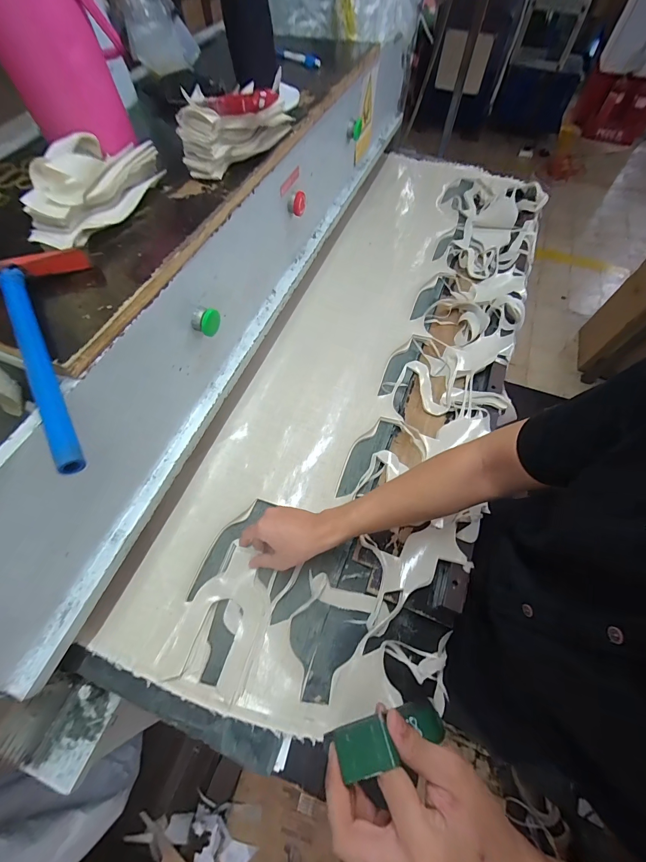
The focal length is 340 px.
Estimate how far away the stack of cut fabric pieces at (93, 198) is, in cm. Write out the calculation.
Opposite edges: (28, 236), (157, 158)
Physical size ≈ 18.8 cm
Apparent size = sqrt((157 - 28)^2 + (236 - 158)^2) = 151 px
Depth = focal length * physical size / apparent size = 340 * 18.8 / 151 = 42.3 cm
